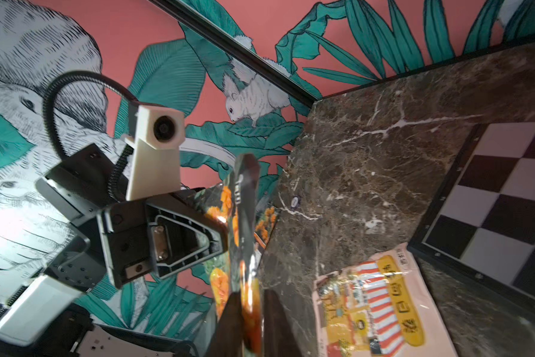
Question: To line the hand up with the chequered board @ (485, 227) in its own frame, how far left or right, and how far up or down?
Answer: 20.4 centimetres to the right, 2.4 centimetres down

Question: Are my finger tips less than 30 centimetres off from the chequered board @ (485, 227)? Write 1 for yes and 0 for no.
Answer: 1

